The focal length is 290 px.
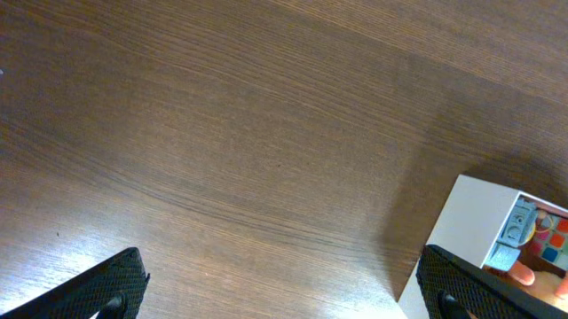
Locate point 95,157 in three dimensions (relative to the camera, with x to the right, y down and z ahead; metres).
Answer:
(-0.231, -0.004, 0.348)

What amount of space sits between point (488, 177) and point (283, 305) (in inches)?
12.43

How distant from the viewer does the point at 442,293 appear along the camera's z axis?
8.3 cm

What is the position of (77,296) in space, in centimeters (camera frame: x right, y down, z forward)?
(-4.8, 3.1, 6.5)

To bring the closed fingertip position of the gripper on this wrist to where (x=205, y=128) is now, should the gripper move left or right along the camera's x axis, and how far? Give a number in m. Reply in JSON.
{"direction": "left", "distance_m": 0.095}

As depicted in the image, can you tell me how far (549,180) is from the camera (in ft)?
1.23

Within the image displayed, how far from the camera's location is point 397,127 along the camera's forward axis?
358 mm

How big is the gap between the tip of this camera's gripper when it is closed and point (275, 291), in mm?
314

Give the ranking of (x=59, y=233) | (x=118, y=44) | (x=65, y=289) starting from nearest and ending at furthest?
(x=65, y=289) < (x=118, y=44) < (x=59, y=233)

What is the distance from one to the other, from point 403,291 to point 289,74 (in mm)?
321

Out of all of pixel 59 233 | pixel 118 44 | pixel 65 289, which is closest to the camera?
pixel 65 289

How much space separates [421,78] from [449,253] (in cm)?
32.1

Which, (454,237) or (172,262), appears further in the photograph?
(172,262)

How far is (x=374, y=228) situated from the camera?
37.2 centimetres

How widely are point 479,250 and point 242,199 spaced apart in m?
0.27

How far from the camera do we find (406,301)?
0.38 m

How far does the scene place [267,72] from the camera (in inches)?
13.55

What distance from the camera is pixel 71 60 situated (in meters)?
0.33

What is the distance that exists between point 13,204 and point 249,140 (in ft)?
0.99

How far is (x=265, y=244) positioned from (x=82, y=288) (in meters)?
0.31

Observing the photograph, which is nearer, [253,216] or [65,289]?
[65,289]

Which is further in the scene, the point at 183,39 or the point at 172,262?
the point at 172,262

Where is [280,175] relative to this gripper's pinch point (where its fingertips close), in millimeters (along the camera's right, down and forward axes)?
(-5, -15, 264)

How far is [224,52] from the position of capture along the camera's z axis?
1.114ft

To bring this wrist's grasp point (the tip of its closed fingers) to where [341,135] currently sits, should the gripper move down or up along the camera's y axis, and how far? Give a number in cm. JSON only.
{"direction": "up", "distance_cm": 6.5}

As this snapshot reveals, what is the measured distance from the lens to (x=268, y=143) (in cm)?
35.4

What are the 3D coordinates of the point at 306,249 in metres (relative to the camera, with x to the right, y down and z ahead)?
(0.028, 0.115, 0.372)
